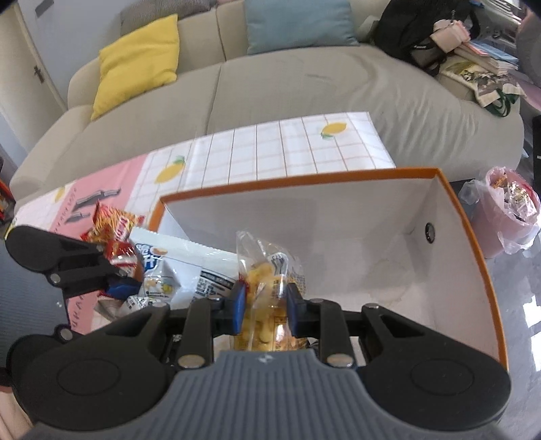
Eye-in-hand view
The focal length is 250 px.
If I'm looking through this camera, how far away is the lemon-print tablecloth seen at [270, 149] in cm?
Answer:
45.8
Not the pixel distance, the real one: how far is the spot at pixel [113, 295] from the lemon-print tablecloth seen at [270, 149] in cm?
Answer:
38.1
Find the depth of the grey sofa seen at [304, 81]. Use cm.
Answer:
59.9
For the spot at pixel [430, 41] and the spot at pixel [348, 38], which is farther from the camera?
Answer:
spot at pixel [348, 38]
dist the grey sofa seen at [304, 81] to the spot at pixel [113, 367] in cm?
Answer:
71.5
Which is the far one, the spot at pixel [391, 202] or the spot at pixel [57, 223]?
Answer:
spot at pixel [57, 223]
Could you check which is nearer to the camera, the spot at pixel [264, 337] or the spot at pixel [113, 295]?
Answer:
spot at pixel [264, 337]
